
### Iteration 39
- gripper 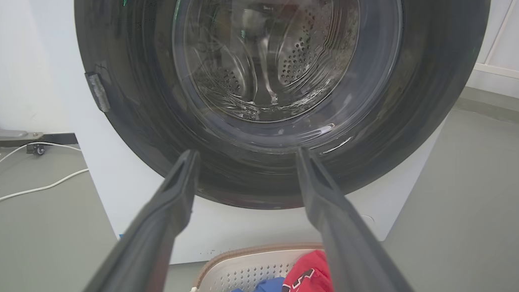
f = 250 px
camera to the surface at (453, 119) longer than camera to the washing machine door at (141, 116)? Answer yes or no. Yes.
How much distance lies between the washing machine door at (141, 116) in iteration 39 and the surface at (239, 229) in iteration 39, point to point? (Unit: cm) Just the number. 30.8

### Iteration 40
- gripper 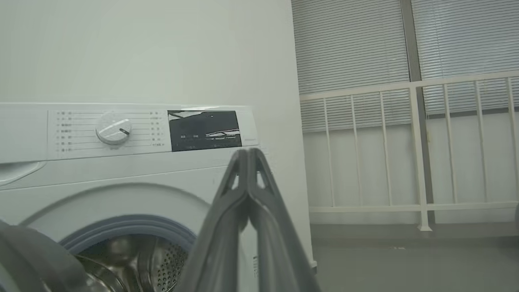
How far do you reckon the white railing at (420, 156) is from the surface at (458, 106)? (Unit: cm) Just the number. 51.9
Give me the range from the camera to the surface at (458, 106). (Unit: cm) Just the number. 200.4
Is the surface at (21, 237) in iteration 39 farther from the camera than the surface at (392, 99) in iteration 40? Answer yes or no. No.

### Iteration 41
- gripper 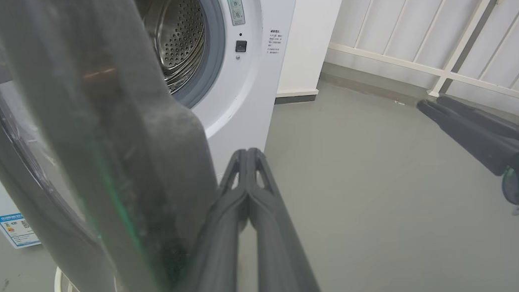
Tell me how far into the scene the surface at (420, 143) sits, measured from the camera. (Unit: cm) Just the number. 120.6
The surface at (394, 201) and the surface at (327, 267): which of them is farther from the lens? surface at (394, 201)

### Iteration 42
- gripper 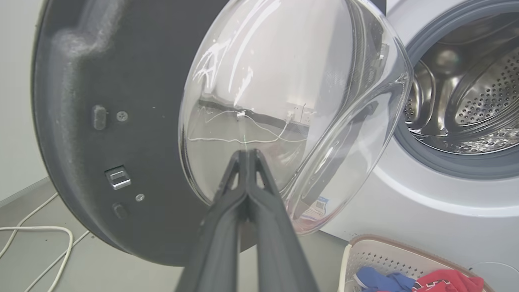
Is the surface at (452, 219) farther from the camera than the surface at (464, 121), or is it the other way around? surface at (464, 121)
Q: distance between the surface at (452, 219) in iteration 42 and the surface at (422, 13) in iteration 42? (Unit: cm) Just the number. 44.0
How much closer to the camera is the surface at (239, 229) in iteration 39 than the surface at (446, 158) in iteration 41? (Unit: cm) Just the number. 61.9
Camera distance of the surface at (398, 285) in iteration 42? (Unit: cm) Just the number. 53.7
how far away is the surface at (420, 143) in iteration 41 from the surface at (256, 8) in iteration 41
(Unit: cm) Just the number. 112.6
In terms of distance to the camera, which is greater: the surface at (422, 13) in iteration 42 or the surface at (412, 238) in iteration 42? surface at (412, 238) in iteration 42
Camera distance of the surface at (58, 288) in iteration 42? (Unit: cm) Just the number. 57.7
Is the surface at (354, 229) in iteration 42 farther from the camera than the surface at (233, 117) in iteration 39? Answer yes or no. Yes.
